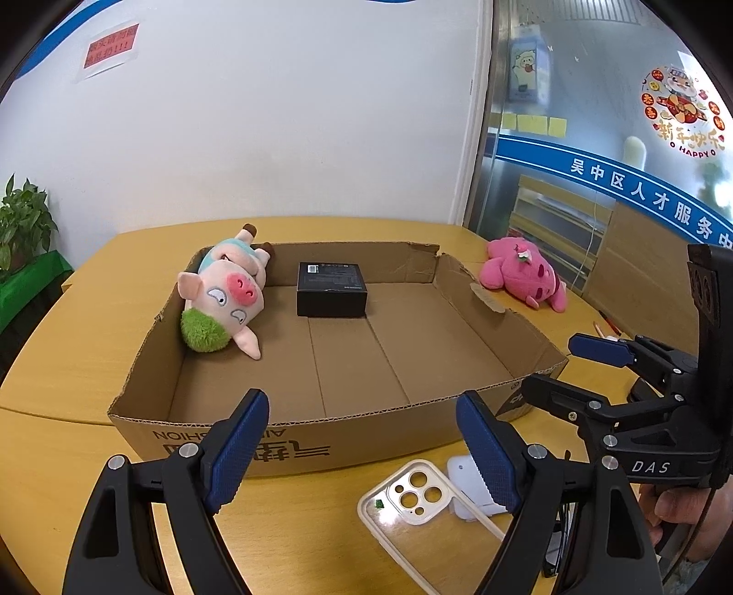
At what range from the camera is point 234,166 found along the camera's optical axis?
0.733 meters

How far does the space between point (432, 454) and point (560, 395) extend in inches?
6.43

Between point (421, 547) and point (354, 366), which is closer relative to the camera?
point (421, 547)

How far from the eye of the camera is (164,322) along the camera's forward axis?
0.786 feet

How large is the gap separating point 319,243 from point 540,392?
15.92 inches

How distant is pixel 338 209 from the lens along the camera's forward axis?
933 millimetres

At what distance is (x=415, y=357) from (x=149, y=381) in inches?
12.00

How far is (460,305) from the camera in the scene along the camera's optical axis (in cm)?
46.1

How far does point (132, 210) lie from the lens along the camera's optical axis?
663 mm

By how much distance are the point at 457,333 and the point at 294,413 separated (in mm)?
270

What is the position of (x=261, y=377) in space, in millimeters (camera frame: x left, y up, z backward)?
(111, -68, -292)

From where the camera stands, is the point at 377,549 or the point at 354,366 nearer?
the point at 377,549

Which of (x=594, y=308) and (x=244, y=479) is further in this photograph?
(x=594, y=308)

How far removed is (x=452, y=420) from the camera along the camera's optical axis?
0.221m

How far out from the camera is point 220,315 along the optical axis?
0.281 meters

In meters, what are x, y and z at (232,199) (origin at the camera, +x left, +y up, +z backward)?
(0.423, 0.381, -0.792)

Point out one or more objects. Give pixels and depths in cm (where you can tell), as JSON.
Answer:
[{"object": "pink plush", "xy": [526, 272], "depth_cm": 51.5}, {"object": "shallow cardboard box", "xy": [284, 439], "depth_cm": 17.1}, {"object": "clear phone case", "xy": [425, 508]}, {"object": "pig plush", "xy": [225, 298], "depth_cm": 28.4}, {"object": "black box", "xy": [331, 289], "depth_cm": 38.6}]

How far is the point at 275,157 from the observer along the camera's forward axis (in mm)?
762
